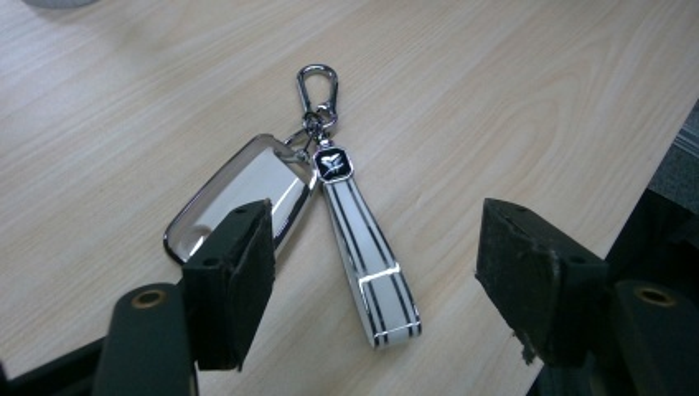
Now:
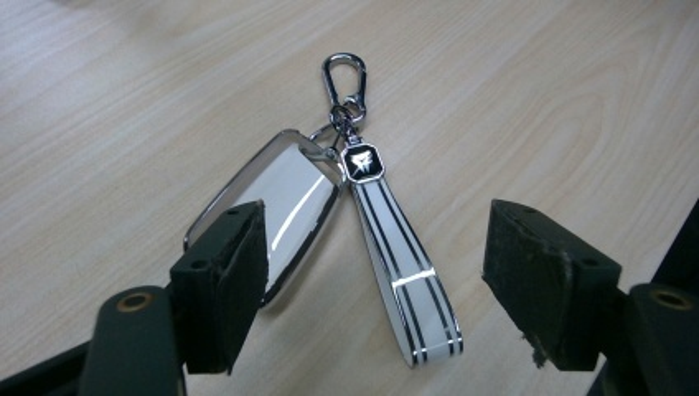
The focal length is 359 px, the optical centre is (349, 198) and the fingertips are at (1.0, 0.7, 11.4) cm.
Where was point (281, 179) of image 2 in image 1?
[255, 180]
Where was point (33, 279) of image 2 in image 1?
[19, 276]
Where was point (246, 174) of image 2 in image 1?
[223, 176]
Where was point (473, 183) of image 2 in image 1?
[437, 183]
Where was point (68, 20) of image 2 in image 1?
[57, 35]
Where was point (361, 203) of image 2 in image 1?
[331, 202]
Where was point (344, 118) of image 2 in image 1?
[316, 123]
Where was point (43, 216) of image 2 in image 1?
[30, 218]
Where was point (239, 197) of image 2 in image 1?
[216, 197]
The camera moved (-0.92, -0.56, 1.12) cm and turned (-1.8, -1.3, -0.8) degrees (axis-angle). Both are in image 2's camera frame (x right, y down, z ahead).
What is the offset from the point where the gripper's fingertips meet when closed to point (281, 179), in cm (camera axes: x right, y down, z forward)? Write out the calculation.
In image 1: (255, 180)
Lens distortion: small
Corrected for the turn = (255, 180) rotated by (1.8, 1.3, 0.8) degrees = (264, 168)
Parallax in x = 264 - 281 = -17 px
Pixels from centre = 264 - 349 = -85 px
Depth = (focal length * move right - pixels from centre * move ahead) / parallax = (359 * (-0.92) - (-85) * 1.12) / (-17) = (-330.28 - (-95.2)) / (-17) = -235.08 / (-17) = 13.8 cm
Right of the camera = (x - centre x) * depth / focal length = (281 - 349) * 13.8 / 359 = -2.6 cm
Down from the camera = (y - centre y) * depth / focal length = (179 - 198) * 13.8 / 359 = -0.7 cm
From the fingertips = (right, down, depth) - fingertips = (-2.6, -0.7, 13.8) - (1.0, 0.7, 11.4) = (-3.6, -1.4, 2.4) cm
Between the fingers? no
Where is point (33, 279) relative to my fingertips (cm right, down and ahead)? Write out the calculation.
In image 1: (19, 276)
Lens distortion: small
Corrected for the turn = (19, 276) rotated by (1.8, 1.3, 0.8) degrees = (35, 258)
Parallax in y = 258 - 279 = -21 px
Pixels from centre = 258 - 198 = 60 px
Depth = (focal length * move down - pixels from centre * move ahead) / parallax = (359 * (-0.56) - 60 * 1.12) / (-21) = (-201.04 - 67.2) / (-21) = -268.24 / (-21) = 12.8 cm
Right of the camera = (x - centre x) * depth / focal length = (33 - 349) * 12.8 / 359 = -11.3 cm
Down from the camera = (y - centre y) * depth / focal length = (279 - 198) * 12.8 / 359 = 2.9 cm
From the fingertips = (right, down, depth) - fingertips = (-11.3, 2.9, 12.8) - (1.0, 0.7, 11.4) = (-12.3, 2.2, 1.4) cm
Between the fingers? no
